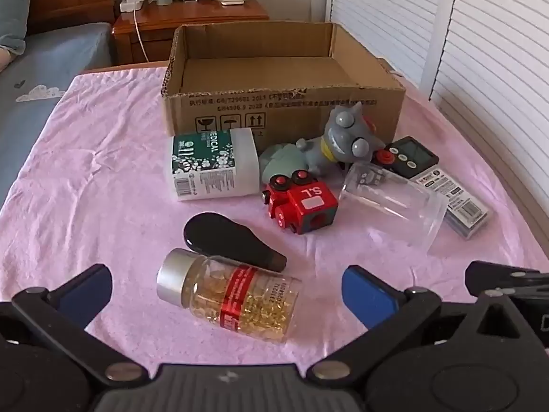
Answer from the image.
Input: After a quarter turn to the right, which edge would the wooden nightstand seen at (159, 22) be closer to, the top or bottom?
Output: top
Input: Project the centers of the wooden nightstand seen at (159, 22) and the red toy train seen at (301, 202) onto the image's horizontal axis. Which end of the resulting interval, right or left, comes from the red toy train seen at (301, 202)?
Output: right
